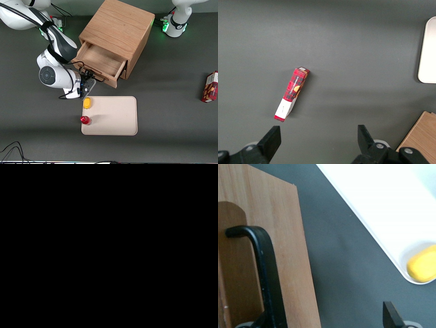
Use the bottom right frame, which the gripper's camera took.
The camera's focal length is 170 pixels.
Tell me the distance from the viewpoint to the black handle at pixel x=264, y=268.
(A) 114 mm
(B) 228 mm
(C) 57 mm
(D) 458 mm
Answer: (A) 114 mm
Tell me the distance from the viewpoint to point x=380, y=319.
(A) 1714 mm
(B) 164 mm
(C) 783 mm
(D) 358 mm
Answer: (D) 358 mm
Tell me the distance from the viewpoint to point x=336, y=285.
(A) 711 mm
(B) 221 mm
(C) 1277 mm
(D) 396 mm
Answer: (D) 396 mm
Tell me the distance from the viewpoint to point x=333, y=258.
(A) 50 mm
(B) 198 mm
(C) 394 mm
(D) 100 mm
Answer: (C) 394 mm
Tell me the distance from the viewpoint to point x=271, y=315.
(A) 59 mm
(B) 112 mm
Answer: (B) 112 mm
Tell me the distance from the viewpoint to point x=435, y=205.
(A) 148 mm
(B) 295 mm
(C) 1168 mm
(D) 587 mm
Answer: (B) 295 mm
